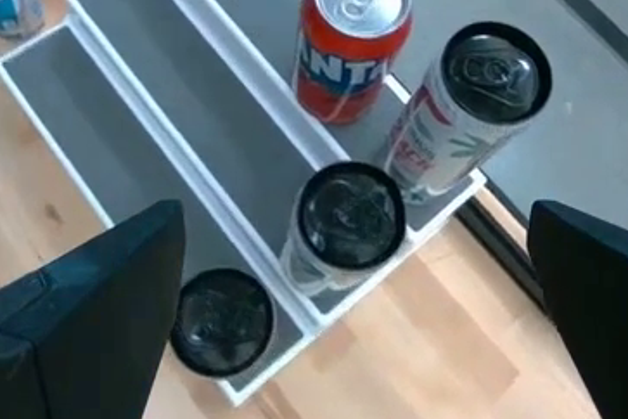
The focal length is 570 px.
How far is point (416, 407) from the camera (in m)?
0.459
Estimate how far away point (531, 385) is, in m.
0.474
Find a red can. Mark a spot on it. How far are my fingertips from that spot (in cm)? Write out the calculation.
Where the fingertips would meet: at (374, 231), depth: about 10.9 cm
Red can: at (353, 19), depth: about 30.6 cm
Forward = object depth - fingertip depth = 30.6 - 10.9 = 19.7 cm
Right of the fingertips: about 0.8 cm
Down from the fingertips: about -8.1 cm
Total distance = sqrt(forward^2 + right^2 + down^2) = sqrt(19.7^2 + 0.8^2 + (-8.1)^2) = 21.3 cm
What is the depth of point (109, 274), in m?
0.075
